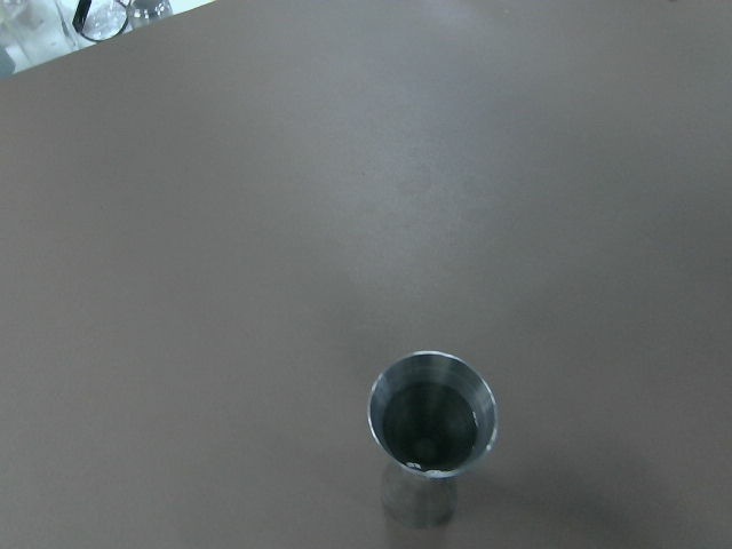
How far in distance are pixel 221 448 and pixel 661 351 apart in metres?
0.277

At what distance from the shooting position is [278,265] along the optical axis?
1.249 ft

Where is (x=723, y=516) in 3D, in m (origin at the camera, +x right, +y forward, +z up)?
(0.189, 0.280, -0.127)

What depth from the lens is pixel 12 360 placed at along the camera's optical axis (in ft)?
1.125

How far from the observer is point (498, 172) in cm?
42.9

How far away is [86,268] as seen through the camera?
0.384m

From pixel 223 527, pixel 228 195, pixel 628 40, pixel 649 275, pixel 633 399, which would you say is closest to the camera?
pixel 223 527

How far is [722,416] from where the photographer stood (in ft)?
1.020

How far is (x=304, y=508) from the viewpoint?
288 mm

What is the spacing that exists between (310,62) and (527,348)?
1.151 ft

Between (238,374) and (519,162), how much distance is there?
27.6 cm

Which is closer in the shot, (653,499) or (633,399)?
(653,499)

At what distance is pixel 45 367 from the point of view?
340mm

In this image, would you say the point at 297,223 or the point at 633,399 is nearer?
the point at 633,399

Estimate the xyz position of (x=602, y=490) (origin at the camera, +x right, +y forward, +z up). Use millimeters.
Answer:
(128, 289, -116)

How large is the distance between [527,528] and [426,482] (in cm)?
5.9

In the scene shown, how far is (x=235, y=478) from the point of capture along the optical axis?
0.298m

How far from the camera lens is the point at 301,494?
29.2 centimetres

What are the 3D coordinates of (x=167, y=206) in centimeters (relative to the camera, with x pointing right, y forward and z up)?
(-15.6, 41.6, 5.6)

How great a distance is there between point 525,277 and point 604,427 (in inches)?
4.34

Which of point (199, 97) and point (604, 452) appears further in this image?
point (199, 97)

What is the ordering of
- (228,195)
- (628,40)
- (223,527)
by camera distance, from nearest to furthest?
1. (223,527)
2. (228,195)
3. (628,40)

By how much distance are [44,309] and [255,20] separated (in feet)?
1.219
